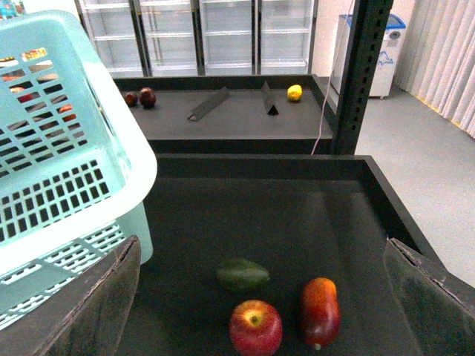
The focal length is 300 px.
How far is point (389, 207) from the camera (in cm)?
66.7
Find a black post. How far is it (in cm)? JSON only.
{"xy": [361, 73], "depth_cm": 71.2}
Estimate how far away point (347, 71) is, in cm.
73.9
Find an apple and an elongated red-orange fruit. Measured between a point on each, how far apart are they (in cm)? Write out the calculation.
Apple: at (254, 326), depth ≈ 42.6 cm
Elongated red-orange fruit: at (321, 311), depth ≈ 45.8 cm
Gap across the image ≈ 10.6 cm
Depth gap = 45.8 - 42.6 = 3.2 cm
Straight-line distance = √(gap across the image² + depth gap²) = √(10.6² + 3.2²) = 11.1 cm
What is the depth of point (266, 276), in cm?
53.8
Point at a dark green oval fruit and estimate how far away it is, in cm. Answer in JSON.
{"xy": [242, 274], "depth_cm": 52.6}
